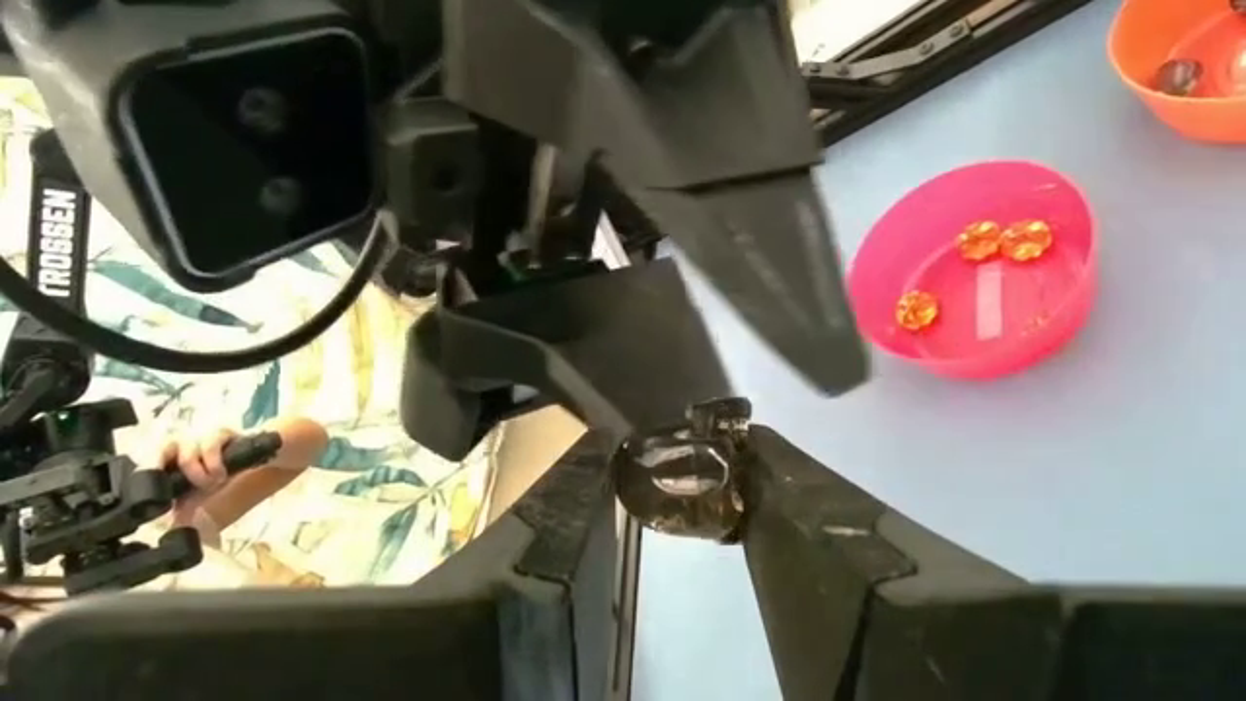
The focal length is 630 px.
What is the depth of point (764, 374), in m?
0.438
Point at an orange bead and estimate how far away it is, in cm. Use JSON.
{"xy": [1026, 236], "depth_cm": 33.2}
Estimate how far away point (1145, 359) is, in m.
0.280
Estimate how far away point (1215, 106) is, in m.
0.270
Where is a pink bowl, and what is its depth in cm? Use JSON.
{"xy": [1015, 304], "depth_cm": 32.9}
